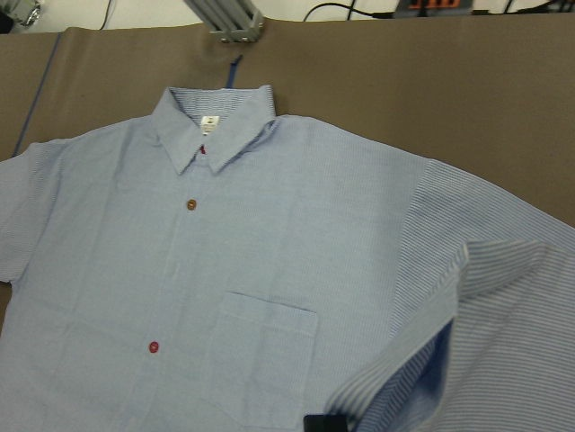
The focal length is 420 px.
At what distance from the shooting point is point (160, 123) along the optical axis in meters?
0.555

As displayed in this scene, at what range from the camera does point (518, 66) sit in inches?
15.18

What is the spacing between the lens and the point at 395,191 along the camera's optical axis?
1.314 ft

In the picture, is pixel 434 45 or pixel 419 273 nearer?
pixel 419 273

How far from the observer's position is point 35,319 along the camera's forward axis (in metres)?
0.565

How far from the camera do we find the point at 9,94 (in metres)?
0.744

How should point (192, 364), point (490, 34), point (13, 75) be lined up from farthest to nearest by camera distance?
point (13, 75), point (192, 364), point (490, 34)

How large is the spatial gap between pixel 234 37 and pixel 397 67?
8.52 inches

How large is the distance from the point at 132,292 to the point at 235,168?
196mm

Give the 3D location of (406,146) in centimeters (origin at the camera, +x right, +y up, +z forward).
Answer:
(11.7, 6.8, 41.1)

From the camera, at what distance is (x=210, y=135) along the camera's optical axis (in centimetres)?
51.2

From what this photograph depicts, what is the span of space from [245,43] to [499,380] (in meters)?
0.462

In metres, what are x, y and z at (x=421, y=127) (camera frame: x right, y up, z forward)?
(0.131, 0.086, 0.410)

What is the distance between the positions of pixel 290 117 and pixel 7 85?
598mm

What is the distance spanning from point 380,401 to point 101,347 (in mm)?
426

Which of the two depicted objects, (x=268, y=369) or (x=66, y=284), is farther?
(x=66, y=284)

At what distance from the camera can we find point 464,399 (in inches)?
12.02

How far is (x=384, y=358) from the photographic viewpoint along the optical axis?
0.181 metres

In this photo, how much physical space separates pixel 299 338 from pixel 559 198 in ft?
0.848

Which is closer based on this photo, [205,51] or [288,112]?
[288,112]

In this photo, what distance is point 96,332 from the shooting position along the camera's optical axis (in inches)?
20.18

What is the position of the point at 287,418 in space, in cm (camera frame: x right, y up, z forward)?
(-0.2, -19.0, 38.6)

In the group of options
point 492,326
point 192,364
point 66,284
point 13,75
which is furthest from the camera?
point 13,75
